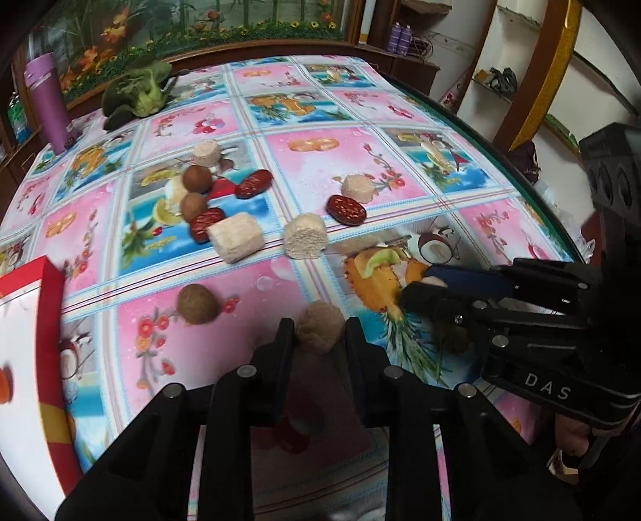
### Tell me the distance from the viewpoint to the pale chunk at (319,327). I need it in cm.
10.6 cm

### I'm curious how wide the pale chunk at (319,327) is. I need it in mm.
21 mm

